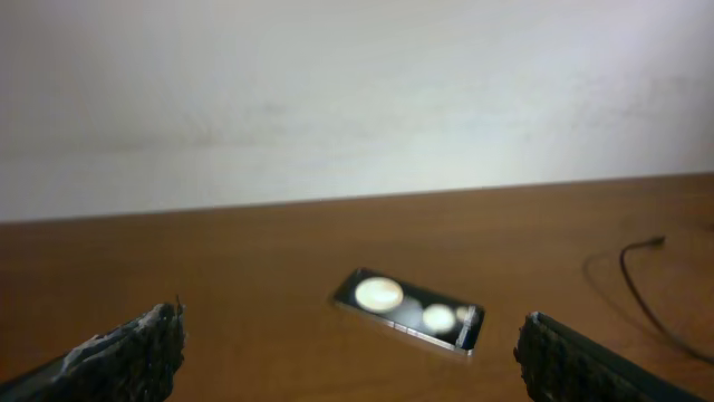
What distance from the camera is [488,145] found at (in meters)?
0.664

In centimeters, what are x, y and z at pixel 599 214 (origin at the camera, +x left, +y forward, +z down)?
(-41.1, 60.9, 2.3)

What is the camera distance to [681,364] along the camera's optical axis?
0.349 metres

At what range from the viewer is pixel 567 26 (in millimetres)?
586

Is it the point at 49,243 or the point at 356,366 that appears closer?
the point at 356,366

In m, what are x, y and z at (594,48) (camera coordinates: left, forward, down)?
(-0.401, 0.607, -0.259)

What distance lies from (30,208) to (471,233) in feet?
2.443

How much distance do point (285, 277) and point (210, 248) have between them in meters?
0.144

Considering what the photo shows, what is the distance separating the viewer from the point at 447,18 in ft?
1.839

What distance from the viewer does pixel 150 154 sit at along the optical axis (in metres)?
0.601

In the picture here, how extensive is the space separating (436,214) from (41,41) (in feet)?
2.125

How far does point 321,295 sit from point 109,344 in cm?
38.8

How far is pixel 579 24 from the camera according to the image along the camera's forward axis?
587 millimetres

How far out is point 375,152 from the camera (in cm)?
64.6

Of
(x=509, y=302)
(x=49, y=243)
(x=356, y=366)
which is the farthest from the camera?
(x=49, y=243)

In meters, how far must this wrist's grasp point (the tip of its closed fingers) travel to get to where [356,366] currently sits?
0.292

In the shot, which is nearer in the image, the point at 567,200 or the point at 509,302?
the point at 509,302

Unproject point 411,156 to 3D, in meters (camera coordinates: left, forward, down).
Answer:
(-0.097, 0.657, -0.080)

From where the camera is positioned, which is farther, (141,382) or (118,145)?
(118,145)

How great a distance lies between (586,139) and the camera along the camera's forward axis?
0.682m

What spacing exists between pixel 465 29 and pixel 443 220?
30.7 centimetres

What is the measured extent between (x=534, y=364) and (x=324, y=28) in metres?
0.556

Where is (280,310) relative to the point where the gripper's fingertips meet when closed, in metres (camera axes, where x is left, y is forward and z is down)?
(0.090, 0.332, 0.096)

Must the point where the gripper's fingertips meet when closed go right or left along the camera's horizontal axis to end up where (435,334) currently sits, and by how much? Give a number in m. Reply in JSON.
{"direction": "right", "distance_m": 0.084}

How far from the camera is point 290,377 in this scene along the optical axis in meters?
0.346

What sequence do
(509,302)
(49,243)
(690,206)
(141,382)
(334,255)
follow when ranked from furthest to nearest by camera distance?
(690,206) → (49,243) → (334,255) → (509,302) → (141,382)

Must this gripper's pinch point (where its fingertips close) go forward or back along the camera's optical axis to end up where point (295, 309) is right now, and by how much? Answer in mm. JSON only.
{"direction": "forward", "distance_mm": 334}
